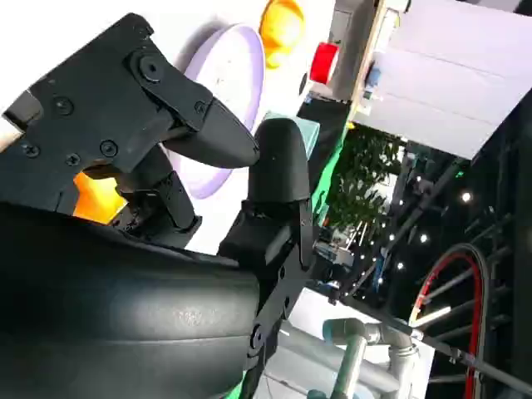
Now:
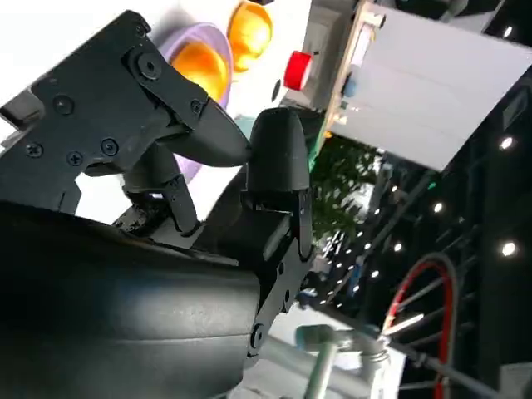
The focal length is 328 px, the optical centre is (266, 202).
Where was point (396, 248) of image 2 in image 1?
[421, 240]
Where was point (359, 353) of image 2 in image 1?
[388, 347]
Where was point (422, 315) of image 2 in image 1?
[450, 307]
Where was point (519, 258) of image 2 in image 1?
out of view
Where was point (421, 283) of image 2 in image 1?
[448, 274]
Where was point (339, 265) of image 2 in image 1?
[362, 257]
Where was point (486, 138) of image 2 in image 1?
[519, 123]
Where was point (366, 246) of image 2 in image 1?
[391, 238]
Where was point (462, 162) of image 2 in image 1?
[492, 149]
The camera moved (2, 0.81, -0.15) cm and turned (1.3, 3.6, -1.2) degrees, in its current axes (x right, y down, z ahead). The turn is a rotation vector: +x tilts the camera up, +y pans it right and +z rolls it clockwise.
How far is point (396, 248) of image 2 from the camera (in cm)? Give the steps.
In image 1: (421, 240)
Lens distortion: small
With the camera's turn undone = (421, 240) rotated by (-1.3, -3.6, 1.2) degrees = (396, 249)
Parallax in y = 249 − 248 = 1 px, too small to triangulate
Depth ≈ 488.6 cm
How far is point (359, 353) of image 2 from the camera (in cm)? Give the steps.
In image 1: (388, 347)
Lens distortion: small
With the camera's turn undone = (388, 347) rotated by (-1.3, -3.6, 1.2) degrees = (363, 355)
Parallax in x = 363 − 359 = 4 px, too small to triangulate
Depth ≈ 169.0 cm
